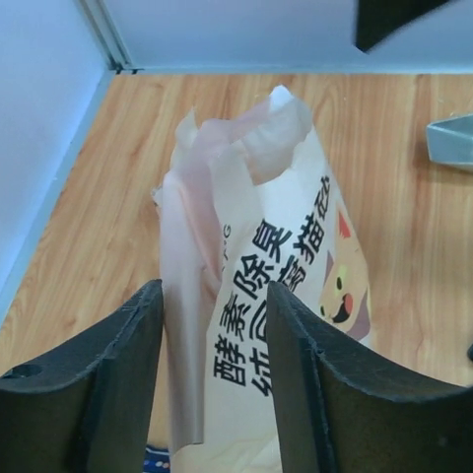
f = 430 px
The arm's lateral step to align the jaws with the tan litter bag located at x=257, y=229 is 0.7 inches right.
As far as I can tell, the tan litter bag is 7.3 inches from the camera.
